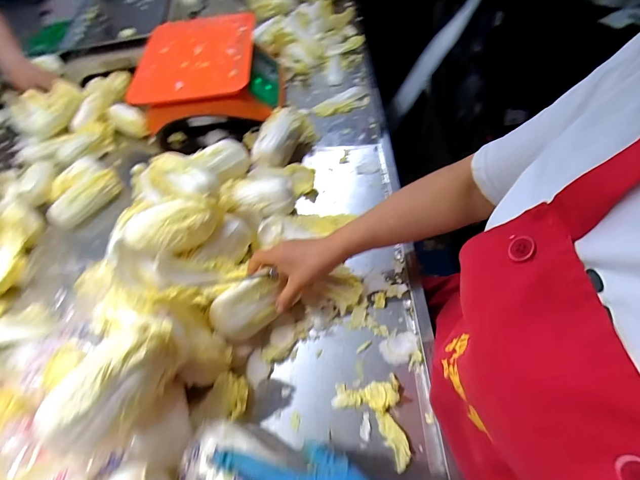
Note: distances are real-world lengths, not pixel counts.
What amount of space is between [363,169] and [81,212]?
518 mm

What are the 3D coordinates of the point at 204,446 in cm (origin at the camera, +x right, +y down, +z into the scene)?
(-12.0, 21.4, 34.0)

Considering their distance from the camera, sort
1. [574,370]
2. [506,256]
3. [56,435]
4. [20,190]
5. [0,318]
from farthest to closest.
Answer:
[20,190] → [0,318] → [56,435] → [506,256] → [574,370]

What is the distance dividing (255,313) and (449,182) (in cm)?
29.7

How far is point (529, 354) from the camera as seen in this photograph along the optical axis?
204 mm

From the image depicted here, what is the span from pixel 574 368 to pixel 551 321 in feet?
0.098

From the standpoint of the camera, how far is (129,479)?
0.281m

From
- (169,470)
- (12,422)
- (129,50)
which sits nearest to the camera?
(169,470)

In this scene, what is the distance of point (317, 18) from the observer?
78.5 cm

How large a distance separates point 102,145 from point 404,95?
2.433 ft

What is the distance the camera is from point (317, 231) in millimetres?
540

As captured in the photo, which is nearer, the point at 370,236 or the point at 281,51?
the point at 370,236

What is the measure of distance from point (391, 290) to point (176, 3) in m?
0.977

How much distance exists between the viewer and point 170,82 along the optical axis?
2.112 feet

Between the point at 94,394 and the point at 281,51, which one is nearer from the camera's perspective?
the point at 94,394

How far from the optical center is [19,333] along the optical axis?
0.486 m

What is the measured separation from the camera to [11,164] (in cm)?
69.6

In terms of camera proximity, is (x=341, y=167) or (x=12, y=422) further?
(x=341, y=167)

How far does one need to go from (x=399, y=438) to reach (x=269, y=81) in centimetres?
68.8

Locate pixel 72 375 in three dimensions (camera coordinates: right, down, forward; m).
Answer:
(-0.221, 0.121, 0.292)

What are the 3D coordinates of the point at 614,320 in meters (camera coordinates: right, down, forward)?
(0.163, 0.045, 0.181)

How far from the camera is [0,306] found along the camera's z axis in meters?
0.510

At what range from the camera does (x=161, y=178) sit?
51.8 cm
